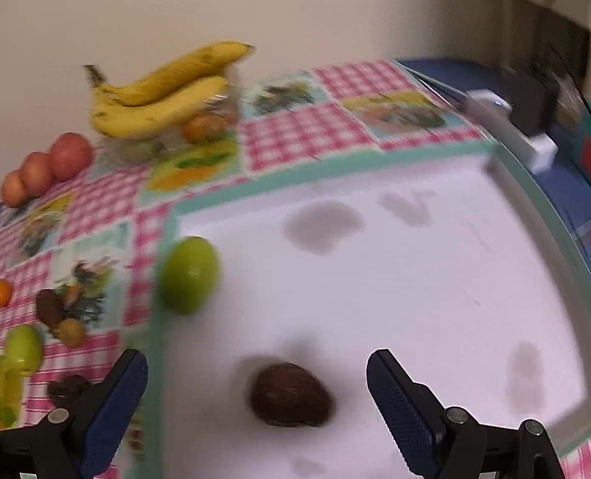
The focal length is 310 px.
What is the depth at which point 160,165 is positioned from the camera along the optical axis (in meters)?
0.33

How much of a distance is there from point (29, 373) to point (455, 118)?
1.599ft

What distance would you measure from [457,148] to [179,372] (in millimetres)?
270

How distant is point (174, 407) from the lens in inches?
6.16

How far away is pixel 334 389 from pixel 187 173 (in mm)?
249

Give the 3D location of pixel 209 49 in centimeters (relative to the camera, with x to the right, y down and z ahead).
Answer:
(-9.2, -22.9, 30.1)

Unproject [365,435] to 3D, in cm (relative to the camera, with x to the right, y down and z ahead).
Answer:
(4.0, 10.1, 13.5)

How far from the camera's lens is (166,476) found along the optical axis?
0.13 meters

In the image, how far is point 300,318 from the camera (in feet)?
0.60

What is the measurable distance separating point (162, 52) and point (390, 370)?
1.587 ft

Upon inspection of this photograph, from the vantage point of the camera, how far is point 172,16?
13.03 inches

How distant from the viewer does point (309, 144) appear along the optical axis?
287 mm

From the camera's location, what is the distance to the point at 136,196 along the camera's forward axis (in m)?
0.29

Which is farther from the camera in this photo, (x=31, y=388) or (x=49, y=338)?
(x=49, y=338)

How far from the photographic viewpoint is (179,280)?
180 millimetres

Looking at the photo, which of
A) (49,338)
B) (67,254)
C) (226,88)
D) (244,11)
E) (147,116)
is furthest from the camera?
(244,11)

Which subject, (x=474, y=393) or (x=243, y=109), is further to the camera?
(x=243, y=109)

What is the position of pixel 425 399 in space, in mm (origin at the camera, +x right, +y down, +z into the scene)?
(40, 45, 76)

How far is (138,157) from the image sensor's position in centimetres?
33.0

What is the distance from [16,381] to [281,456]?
0.27 m

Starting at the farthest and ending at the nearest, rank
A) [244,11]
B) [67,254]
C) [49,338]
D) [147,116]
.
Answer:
1. [244,11]
2. [147,116]
3. [67,254]
4. [49,338]

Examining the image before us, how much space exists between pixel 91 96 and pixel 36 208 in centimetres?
20.7

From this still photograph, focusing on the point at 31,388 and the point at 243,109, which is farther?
the point at 243,109
